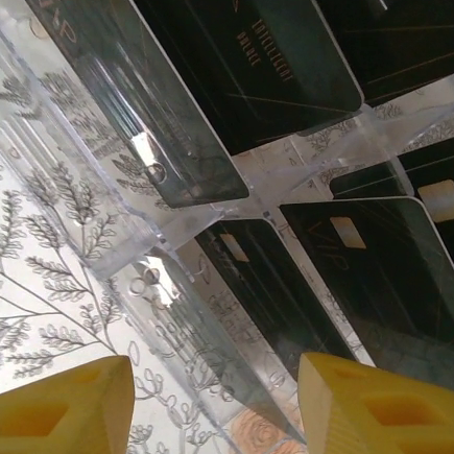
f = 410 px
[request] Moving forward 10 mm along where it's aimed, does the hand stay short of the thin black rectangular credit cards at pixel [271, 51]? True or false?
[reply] true
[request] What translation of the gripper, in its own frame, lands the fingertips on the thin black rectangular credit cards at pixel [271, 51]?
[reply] right: 13 mm, up: 67 mm, forward: 30 mm
